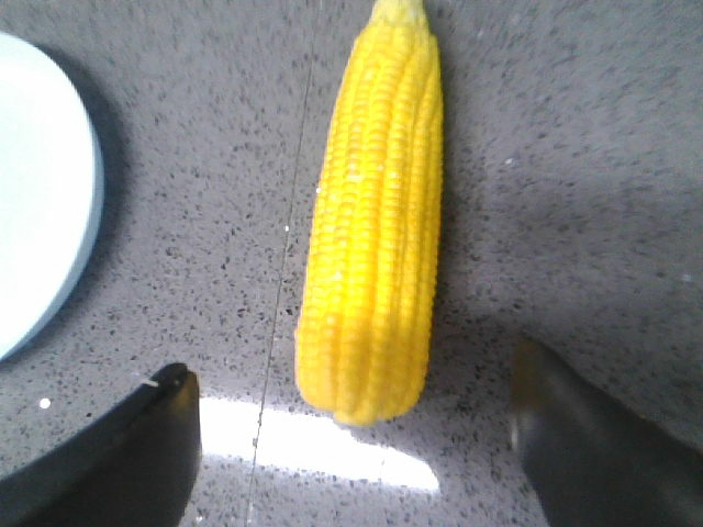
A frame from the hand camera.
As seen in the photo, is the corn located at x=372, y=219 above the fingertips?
yes
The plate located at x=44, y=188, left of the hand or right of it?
left
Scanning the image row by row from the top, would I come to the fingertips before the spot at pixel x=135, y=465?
yes
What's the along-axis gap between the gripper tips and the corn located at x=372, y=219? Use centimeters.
approx. 8.6 cm
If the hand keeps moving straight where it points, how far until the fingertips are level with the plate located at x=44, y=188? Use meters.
approx. 0.167 m
